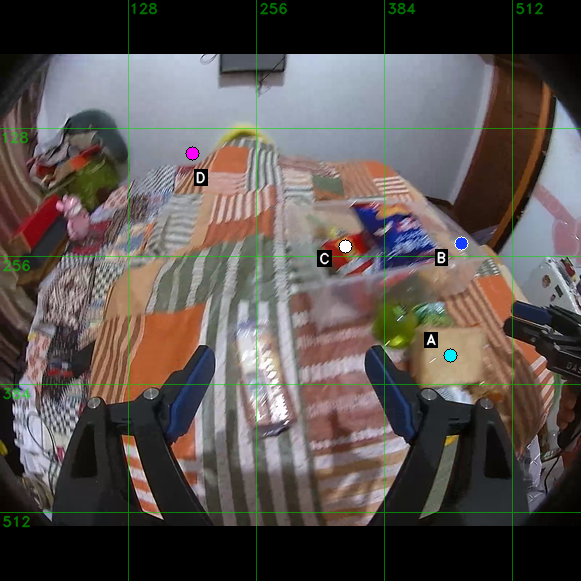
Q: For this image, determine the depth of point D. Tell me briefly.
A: Point D sits 1.220 m from the camera.
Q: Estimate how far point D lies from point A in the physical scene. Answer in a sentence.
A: Point A and point D sit about 1.675 m from each other.
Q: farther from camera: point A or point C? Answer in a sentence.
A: Of point A and point C, the more distant from the viewpoint is point C.
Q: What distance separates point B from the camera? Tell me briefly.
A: Point B is at a depth of 0.259 m.
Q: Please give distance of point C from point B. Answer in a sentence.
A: distance from point C to point B is roughly 0.197 m
